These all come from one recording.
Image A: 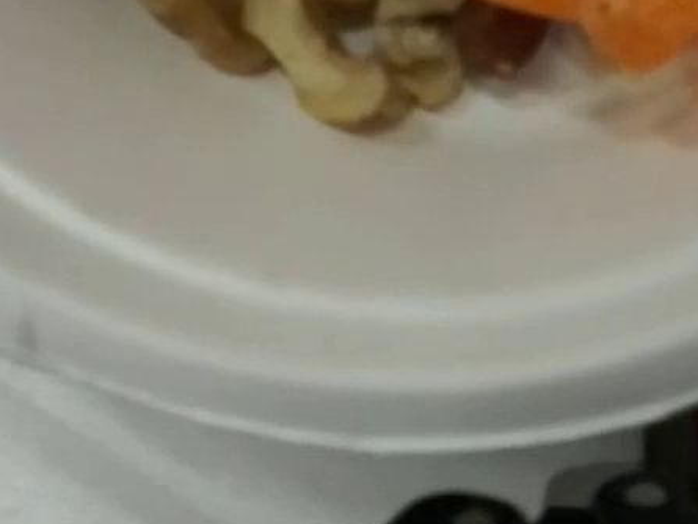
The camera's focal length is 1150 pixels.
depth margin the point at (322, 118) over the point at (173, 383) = 3 centimeters.
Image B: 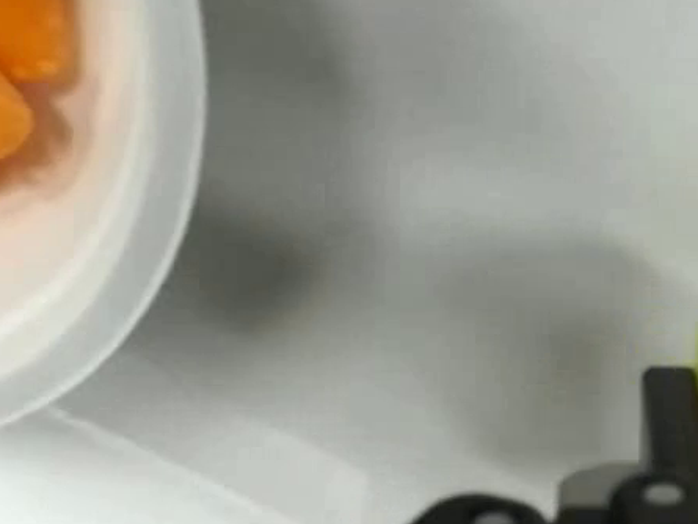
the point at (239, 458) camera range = 26 centimeters.
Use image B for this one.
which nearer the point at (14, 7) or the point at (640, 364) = The point at (14, 7).
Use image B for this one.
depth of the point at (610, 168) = 21 centimeters.
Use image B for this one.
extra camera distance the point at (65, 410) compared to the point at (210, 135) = 4 centimeters.
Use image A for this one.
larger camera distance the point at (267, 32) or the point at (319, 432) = The point at (267, 32).
